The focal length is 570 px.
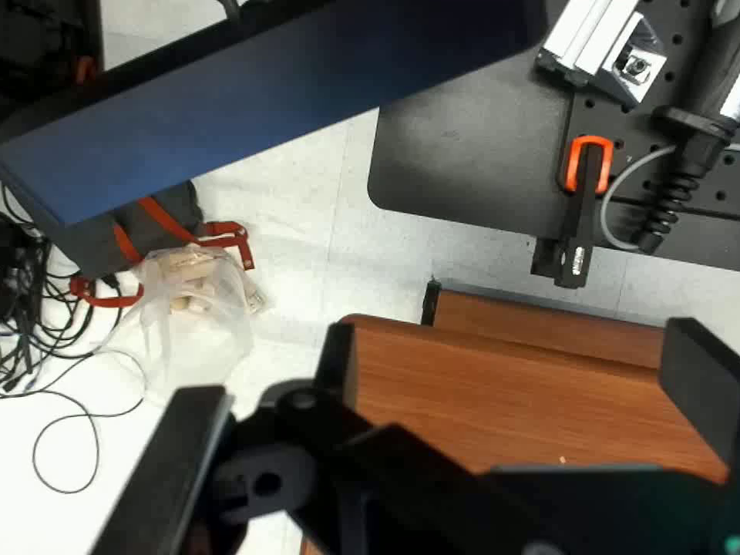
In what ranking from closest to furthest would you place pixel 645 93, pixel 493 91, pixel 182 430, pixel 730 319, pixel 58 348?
pixel 182 430, pixel 645 93, pixel 493 91, pixel 730 319, pixel 58 348

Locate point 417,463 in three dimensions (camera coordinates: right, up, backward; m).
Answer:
(0.008, -0.029, -0.088)

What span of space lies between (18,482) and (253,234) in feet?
2.764

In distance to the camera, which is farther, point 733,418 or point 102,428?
point 102,428

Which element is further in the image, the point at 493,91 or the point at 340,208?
the point at 340,208

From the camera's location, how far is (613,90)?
1.265 feet

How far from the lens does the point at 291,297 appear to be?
1.226 meters

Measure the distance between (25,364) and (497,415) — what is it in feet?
4.031

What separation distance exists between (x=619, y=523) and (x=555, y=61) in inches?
14.26

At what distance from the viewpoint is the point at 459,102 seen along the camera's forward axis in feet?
1.407

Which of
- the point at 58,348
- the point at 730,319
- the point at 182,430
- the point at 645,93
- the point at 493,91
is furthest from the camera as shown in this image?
the point at 58,348

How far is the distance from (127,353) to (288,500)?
127.3 cm

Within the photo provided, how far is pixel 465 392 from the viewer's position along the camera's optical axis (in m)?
0.438

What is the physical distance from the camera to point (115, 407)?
1349 millimetres

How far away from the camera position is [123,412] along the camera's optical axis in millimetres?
1347

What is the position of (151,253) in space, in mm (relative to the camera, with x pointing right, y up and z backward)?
(-446, 50, -1207)

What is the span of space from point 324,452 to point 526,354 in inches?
14.22

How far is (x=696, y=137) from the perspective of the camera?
0.369 m

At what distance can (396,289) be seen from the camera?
1.168 metres

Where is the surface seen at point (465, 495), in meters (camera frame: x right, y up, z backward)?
(0.014, -0.031, -0.080)

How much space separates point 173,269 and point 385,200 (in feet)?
2.748

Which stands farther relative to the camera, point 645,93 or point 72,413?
point 72,413

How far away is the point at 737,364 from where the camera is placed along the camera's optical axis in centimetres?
12.4
